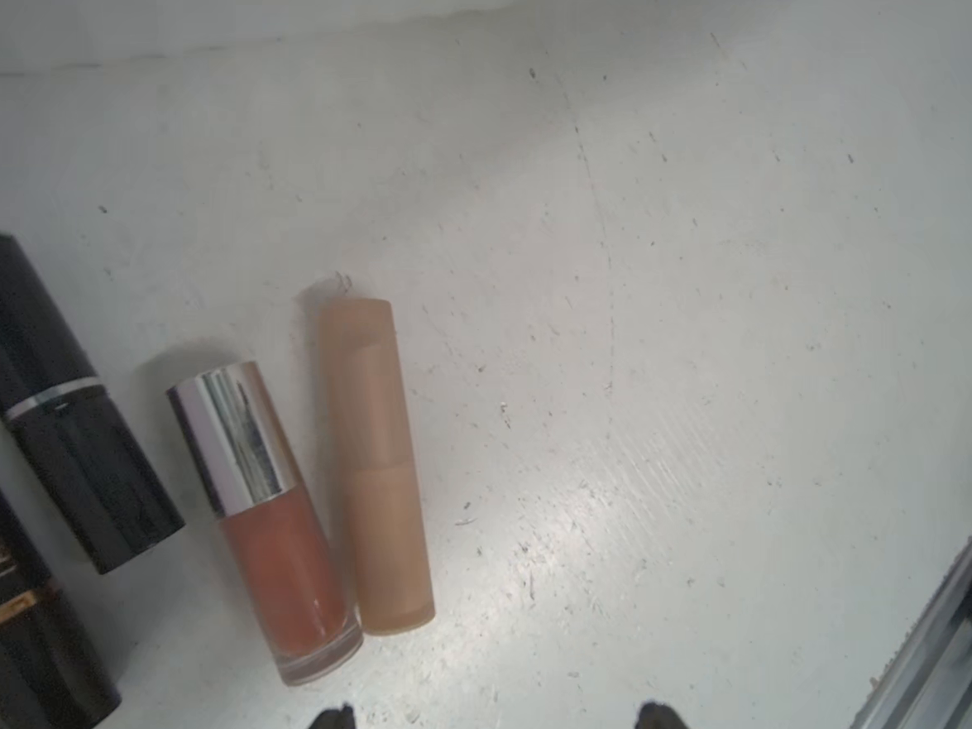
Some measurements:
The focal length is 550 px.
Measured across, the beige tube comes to 2.1 cm.
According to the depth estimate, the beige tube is 15.0 cm from the camera.
